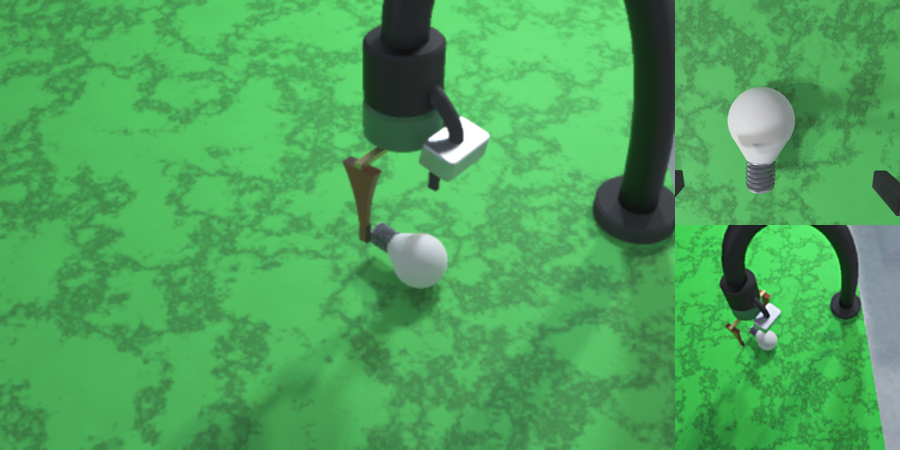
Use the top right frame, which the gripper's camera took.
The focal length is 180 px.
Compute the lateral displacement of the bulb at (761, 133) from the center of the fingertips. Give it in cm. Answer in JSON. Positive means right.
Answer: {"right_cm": -1.1}
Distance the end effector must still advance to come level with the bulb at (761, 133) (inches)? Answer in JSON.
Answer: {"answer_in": 1.3}
